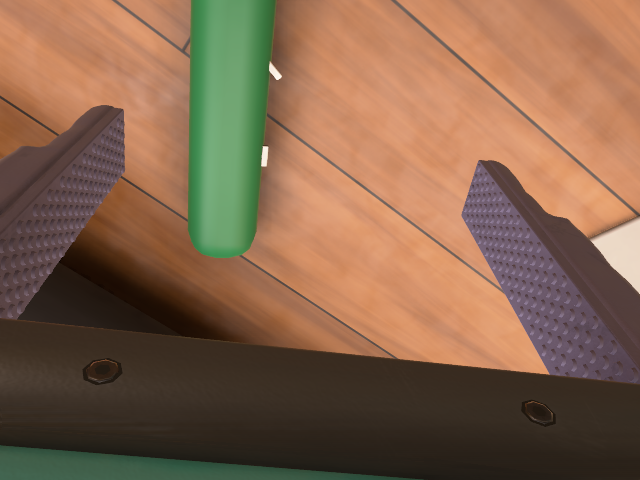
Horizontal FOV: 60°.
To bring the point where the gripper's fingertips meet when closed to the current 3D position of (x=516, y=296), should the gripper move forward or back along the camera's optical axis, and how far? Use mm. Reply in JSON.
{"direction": "back", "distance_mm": 45}

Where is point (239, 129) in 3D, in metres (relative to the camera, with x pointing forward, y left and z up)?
(0.418, 0.061, 0.083)

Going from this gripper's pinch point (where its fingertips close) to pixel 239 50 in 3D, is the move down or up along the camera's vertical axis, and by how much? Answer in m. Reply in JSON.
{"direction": "up", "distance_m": 0.104}

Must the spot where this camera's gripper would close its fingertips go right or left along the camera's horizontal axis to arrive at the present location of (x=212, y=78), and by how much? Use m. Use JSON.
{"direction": "left", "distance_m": 0.070}

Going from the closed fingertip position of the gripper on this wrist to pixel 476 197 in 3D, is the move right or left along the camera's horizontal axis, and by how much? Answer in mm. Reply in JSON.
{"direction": "right", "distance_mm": 64}

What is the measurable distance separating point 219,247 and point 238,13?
0.188m

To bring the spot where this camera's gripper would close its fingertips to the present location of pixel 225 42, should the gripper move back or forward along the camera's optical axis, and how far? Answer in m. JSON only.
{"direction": "forward", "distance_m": 0.177}

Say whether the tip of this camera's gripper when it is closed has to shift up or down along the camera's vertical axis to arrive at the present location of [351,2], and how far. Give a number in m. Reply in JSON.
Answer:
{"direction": "up", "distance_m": 0.148}

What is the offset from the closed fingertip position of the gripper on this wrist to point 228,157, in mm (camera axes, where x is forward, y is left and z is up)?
(222, 64, 36)

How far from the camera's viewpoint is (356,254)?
0.522m

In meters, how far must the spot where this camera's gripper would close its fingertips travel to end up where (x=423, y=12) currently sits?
0.262

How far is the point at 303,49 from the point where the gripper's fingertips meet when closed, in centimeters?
25.5

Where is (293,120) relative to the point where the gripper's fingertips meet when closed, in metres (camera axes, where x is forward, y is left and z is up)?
(0.254, 0.015, 0.071)

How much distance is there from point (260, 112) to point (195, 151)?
0.195 feet

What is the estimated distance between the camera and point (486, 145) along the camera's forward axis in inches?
18.08

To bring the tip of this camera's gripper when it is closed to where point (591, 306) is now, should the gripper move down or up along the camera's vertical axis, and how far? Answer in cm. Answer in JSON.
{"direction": "down", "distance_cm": 4.3}

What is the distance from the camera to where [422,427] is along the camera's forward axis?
71 millimetres

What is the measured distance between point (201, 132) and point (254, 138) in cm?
4.0

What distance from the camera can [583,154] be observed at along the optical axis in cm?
45.7

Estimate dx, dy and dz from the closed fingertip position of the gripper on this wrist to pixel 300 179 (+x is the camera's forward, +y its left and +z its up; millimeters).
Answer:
(281, 11, 25)
